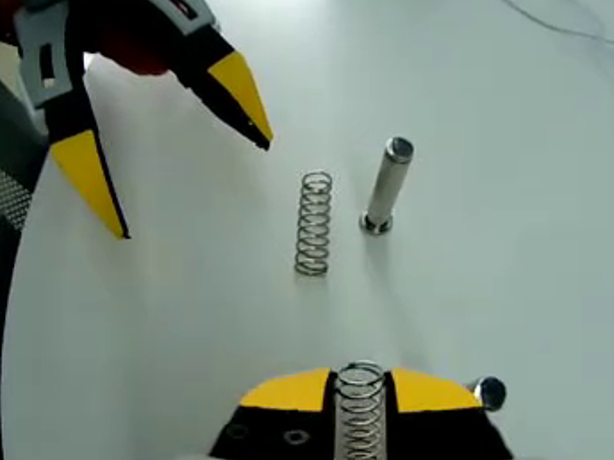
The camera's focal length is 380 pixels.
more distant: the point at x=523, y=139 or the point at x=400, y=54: The point at x=400, y=54.
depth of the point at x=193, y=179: 0.201 metres.
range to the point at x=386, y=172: 0.147 metres.
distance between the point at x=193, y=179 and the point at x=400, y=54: 0.186 metres.
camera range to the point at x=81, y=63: 0.143 metres.
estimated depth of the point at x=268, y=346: 0.159 metres.
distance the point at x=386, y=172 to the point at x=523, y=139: 0.146 metres.
